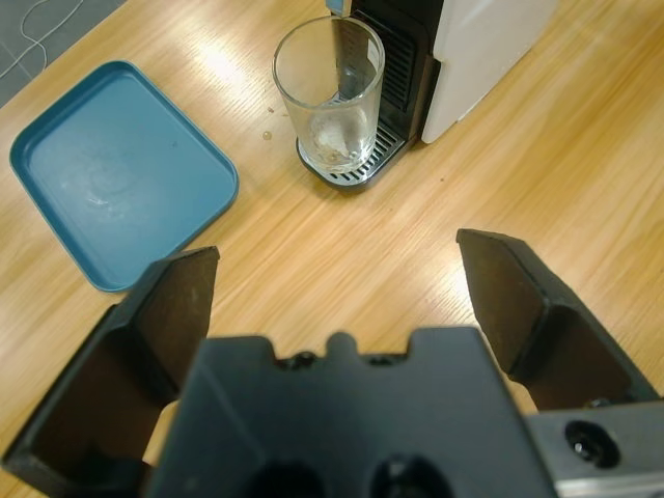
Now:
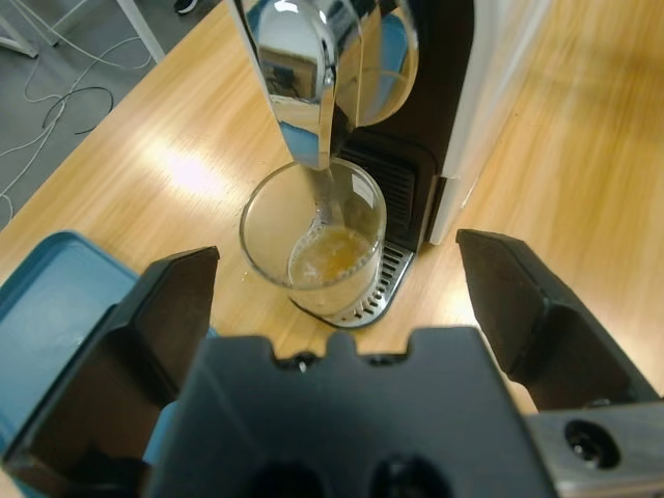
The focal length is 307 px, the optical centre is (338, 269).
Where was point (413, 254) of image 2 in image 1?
[404, 142]
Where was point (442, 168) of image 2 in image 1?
[433, 44]
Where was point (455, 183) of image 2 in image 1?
[446, 69]
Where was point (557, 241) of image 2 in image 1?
[524, 165]
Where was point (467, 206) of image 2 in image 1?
[463, 120]
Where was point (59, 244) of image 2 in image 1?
[114, 73]
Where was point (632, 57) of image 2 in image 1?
[655, 34]
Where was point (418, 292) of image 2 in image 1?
[401, 178]
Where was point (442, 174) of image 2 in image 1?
[433, 53]
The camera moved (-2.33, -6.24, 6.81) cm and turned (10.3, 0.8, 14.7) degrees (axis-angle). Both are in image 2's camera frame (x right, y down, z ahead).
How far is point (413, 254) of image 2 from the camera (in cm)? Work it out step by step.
In image 1: (404, 142)
Lens distortion: small
Without the rotation = (404, 142) rotated by (-10.3, -0.8, -14.7) degrees = (370, 191)
Parallax in y = 191 - 254 = -63 px
Pixels from centre = 191 - 269 = -78 px
Depth = (focal length · move down - pixels from centre · move ahead) / parallax = (307 · (-6.24) - (-78) · 6.81) / (-63) = (-1915.68 - (-531.18)) / (-63) = -1384.5 / (-63) = 22.0 cm
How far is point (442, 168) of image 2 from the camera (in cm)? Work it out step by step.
In image 1: (433, 44)
Lens distortion: small
Without the rotation = (433, 44) rotated by (-10.3, -0.8, -14.7) degrees = (371, 106)
Parallax in x = 371 - 442 = -71 px
Pixels from centre = 371 - 338 = 33 px
Depth = (focal length · move right - pixels from centre · move ahead) / parallax = (307 · (-2.33) - 33 · 6.81) / (-71) = (-715.31 - 224.73) / (-71) = -940.04 / (-71) = 13.2 cm
